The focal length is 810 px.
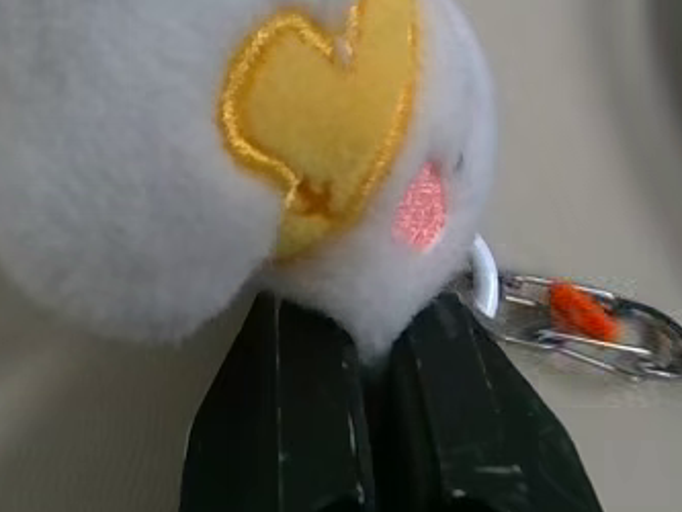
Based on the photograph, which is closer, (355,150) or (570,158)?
(355,150)

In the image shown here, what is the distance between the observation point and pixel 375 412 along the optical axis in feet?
0.25

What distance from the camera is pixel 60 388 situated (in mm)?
91

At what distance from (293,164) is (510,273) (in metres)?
0.05

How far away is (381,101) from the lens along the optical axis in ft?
0.24

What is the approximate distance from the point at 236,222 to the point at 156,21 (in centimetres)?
1.7

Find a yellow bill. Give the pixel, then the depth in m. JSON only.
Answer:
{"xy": [328, 109], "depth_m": 0.069}

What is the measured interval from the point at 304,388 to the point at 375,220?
16 millimetres

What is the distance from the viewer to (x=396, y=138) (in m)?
0.07

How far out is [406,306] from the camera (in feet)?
0.25

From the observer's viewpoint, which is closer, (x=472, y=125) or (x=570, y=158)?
(x=472, y=125)

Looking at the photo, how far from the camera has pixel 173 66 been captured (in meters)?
0.06

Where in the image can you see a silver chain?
(648,345)

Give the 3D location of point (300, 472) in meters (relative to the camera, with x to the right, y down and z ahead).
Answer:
(-0.003, 0.016, 0.061)

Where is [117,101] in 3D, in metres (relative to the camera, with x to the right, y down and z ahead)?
(-0.017, -0.012, 0.060)

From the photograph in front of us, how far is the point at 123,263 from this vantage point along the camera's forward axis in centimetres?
6.3

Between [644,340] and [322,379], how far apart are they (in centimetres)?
5.9

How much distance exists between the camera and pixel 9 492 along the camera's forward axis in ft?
0.28
